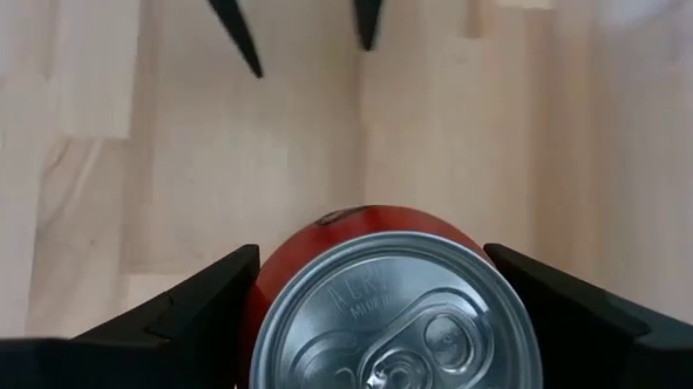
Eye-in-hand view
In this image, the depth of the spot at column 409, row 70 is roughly 25 centimetres.
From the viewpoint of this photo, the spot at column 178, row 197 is 22 centimetres away.
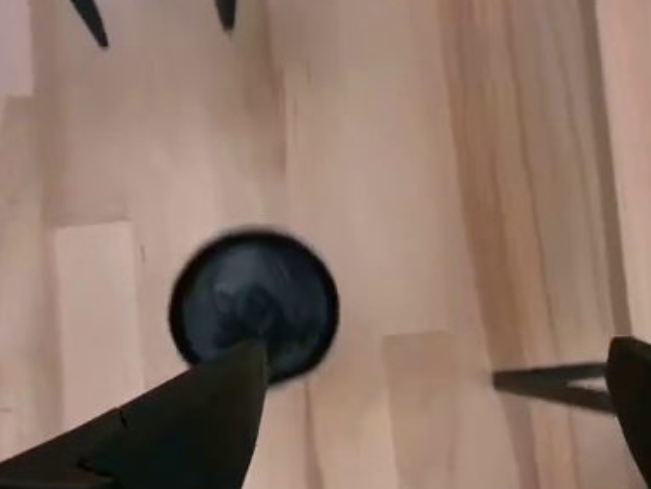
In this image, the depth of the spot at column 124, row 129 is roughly 35 centimetres.
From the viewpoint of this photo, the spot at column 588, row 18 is 23 centimetres away.
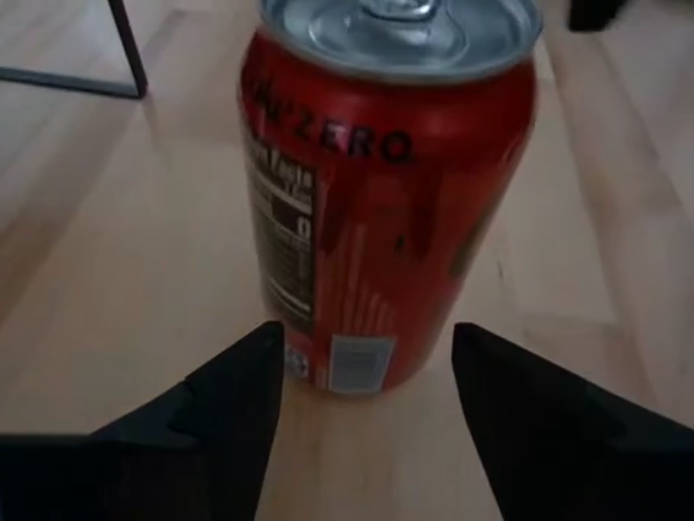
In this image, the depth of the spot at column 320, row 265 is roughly 10 centimetres.
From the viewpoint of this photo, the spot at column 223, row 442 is 6 centimetres away.
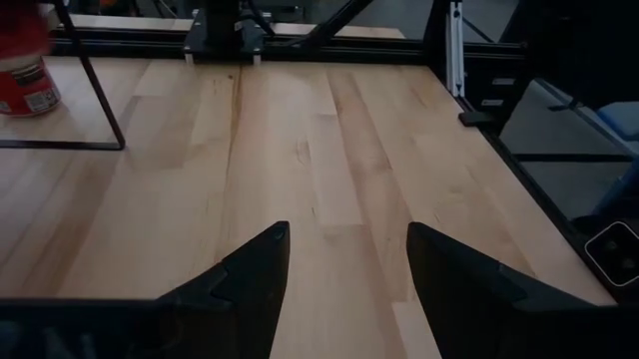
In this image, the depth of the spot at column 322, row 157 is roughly 38 centimetres.
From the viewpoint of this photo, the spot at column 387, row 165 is 38 centimetres away.
